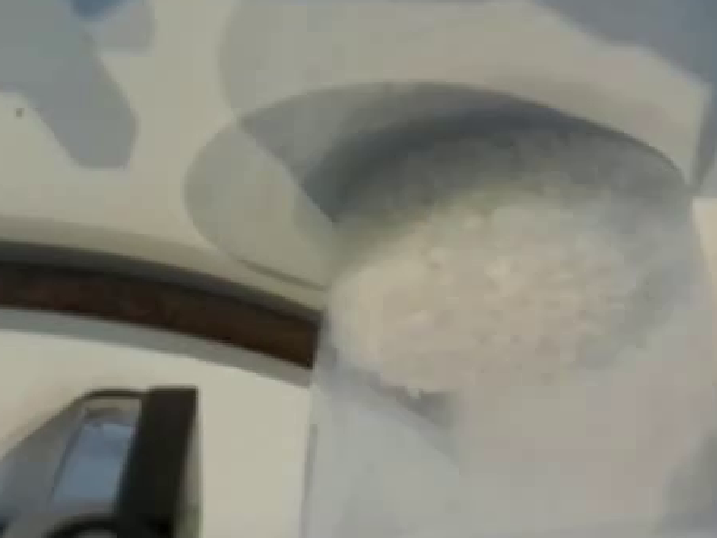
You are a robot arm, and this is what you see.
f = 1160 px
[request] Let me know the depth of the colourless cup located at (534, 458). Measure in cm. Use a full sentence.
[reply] The camera is separated from the colourless cup located at (534, 458) by 14 cm.
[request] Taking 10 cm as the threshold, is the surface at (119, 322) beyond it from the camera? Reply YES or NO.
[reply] YES
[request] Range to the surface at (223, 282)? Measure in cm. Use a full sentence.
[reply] In camera coordinates, the surface at (223, 282) has a depth of 22 cm.
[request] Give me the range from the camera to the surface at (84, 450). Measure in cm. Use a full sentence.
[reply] In this image, the depth of the surface at (84, 450) is roughly 23 cm.
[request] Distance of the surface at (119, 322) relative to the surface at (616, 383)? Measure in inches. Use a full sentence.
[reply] The straight-line distance between the surface at (616, 383) and the surface at (119, 322) is 4 in.
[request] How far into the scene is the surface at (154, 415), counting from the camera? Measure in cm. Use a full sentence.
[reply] Relative to the camera, the surface at (154, 415) sits at a depth of 14 cm.
